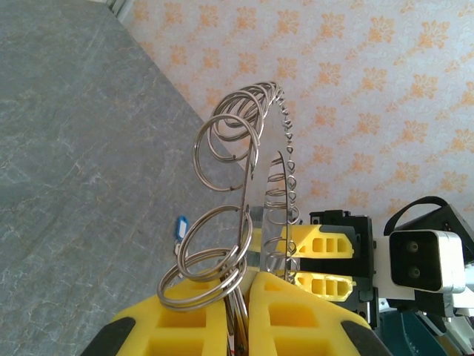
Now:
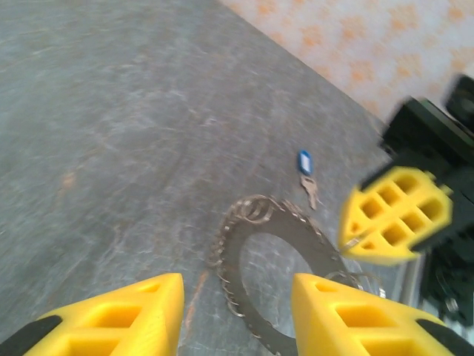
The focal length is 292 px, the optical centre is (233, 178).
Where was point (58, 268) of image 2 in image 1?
out of view
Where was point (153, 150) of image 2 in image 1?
[22, 211]
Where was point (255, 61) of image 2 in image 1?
[157, 114]
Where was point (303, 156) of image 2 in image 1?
[181, 221]
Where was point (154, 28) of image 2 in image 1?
[53, 58]
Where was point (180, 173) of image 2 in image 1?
[49, 239]
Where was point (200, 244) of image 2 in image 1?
[54, 323]
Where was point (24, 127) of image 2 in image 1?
out of view
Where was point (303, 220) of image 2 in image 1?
hidden
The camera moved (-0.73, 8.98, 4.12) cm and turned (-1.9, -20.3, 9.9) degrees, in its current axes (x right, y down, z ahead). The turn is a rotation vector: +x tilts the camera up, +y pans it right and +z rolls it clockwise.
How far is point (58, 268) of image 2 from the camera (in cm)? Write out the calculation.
Same point in image 1: out of view, so can't triangulate
Depth by eye ≈ 24.6 cm
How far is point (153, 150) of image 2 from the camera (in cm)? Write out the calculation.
Same point in image 1: (22, 211)
Lens distortion: small
With the camera's turn undone = (22, 211) rotated by (1.9, 20.3, -9.9) degrees = (158, 219)
Disparity in y = 219 − 150 = 69 px
Pixels from centre = 219 − 178 = 41 px
Depth = (focal length × move down − pixels from centre × move ahead) ÷ disparity = (292 × 8.98 − 41 × 4.12) ÷ 69 = (2622.16 − 168.92) ÷ 69 = 2453.24 ÷ 69 = 35.6 cm
